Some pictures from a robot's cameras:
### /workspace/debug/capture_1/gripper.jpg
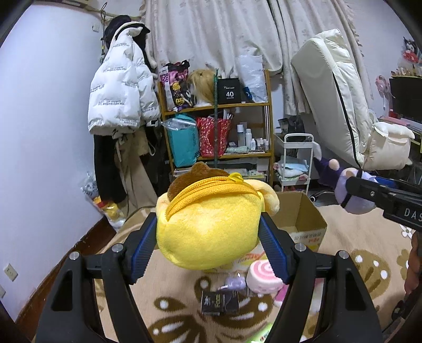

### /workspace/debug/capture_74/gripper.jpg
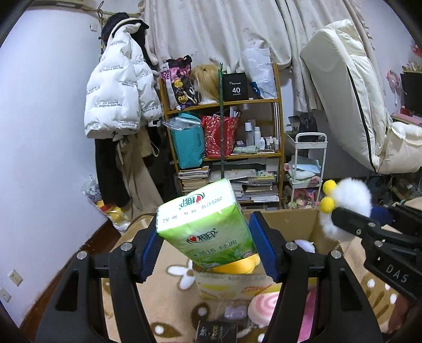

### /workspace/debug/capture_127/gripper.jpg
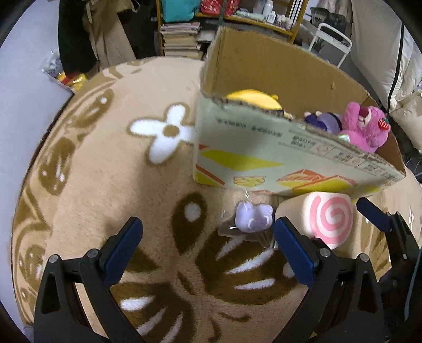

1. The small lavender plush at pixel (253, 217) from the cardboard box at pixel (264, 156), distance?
6.9cm
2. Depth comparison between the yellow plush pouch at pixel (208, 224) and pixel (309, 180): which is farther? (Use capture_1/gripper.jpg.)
pixel (309, 180)
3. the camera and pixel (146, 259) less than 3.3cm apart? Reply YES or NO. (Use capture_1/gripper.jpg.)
NO
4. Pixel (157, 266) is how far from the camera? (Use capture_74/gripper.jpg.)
32.9cm
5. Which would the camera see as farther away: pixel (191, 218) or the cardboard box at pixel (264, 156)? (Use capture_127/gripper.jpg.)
pixel (191, 218)
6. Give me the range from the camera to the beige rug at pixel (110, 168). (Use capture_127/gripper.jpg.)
16.4cm
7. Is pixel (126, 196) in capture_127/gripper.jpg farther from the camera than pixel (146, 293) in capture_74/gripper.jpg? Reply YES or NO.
NO
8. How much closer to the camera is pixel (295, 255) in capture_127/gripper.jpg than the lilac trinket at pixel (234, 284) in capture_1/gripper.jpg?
17.7cm
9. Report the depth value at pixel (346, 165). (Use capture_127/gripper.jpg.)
8.8cm
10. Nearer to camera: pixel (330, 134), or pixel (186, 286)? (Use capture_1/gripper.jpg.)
pixel (186, 286)
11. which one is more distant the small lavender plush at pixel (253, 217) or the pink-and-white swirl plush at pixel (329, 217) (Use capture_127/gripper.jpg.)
the small lavender plush
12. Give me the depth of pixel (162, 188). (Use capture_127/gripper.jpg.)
15.9cm
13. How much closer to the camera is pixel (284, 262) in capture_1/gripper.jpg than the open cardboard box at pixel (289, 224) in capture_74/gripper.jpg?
24.1cm
